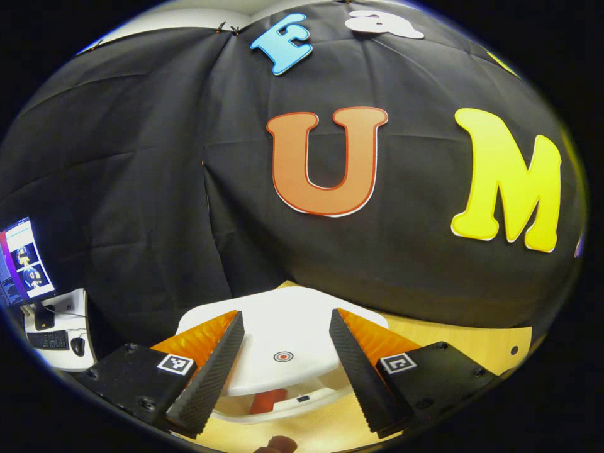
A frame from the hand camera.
Could you tell me how far apart the point at (191, 137) and the point at (305, 199) really are?
Answer: approximately 49.3 centimetres
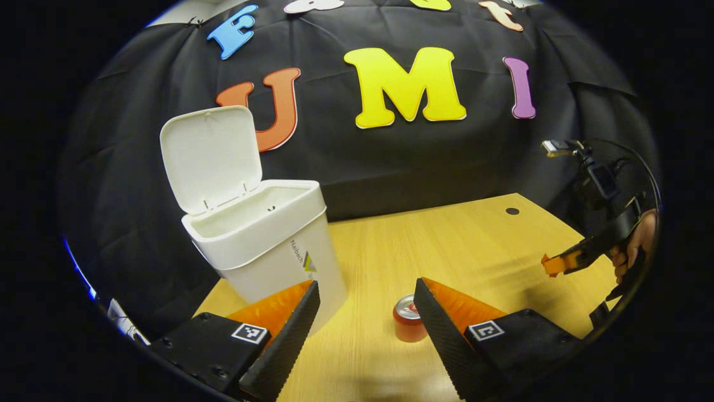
Could you tell me how far apart the white desktop bin at pixel (269, 252) and the red pop can at pixel (406, 323) really are?
Answer: approximately 21.2 centimetres
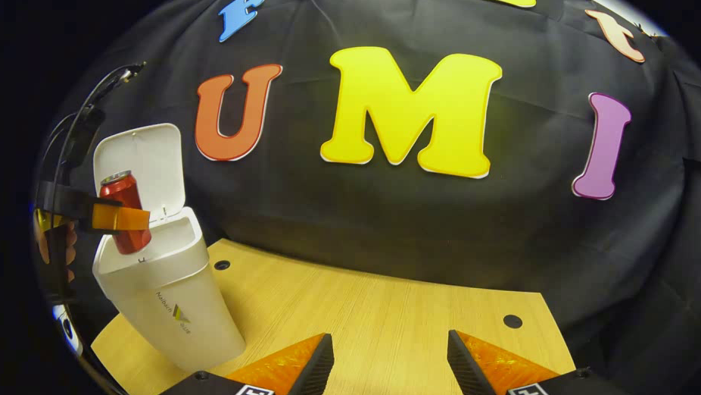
Could you tell me how far apart the point at (263, 299) and the wooden table at pixel (391, 328) really are?
Answer: approximately 32.5 centimetres
